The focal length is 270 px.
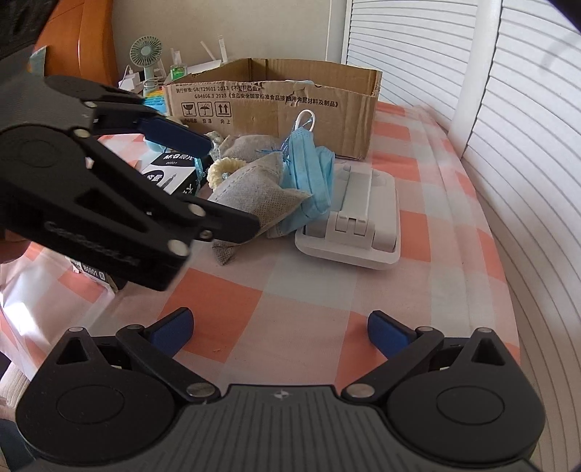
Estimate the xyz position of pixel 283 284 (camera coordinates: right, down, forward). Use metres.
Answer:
(0.002, 0.022, 0.170)

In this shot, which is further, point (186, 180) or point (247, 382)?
point (186, 180)

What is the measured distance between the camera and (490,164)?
11.47 inches

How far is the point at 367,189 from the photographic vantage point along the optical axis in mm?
198

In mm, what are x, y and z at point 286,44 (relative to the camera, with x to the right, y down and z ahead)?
(23, -796, 833)

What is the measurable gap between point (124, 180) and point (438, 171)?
1.029 feet

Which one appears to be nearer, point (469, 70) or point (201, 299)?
point (201, 299)

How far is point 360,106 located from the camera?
229 mm

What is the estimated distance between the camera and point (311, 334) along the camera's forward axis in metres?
0.145

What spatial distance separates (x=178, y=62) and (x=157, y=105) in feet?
1.408

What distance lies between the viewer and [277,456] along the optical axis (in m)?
0.036

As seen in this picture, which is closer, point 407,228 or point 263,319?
point 263,319

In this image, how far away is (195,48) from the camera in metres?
0.789

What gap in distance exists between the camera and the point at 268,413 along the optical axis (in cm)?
4.8

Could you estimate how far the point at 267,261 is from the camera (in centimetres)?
18.4

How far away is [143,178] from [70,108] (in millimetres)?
71

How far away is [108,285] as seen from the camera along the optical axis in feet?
0.520

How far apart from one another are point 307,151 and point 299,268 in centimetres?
8.5

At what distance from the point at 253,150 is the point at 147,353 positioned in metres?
0.212

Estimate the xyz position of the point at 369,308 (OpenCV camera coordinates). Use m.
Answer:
(0.054, 0.036, 0.157)

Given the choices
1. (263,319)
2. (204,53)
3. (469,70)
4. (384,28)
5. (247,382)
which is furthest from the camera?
(204,53)

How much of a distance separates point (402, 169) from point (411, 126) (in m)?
0.161

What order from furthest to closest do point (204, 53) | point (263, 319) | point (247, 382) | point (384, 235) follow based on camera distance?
1. point (204, 53)
2. point (384, 235)
3. point (263, 319)
4. point (247, 382)
